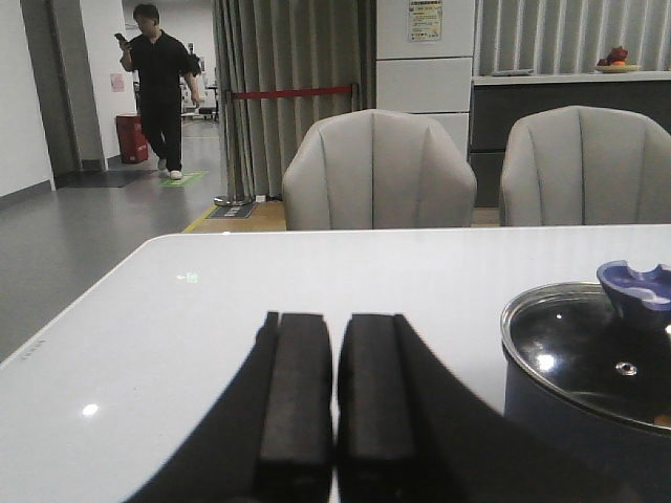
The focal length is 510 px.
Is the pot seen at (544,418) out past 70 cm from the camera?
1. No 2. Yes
1
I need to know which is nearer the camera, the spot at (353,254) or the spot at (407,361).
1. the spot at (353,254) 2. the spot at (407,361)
2
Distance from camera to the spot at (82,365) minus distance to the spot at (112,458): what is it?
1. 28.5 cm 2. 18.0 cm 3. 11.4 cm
3
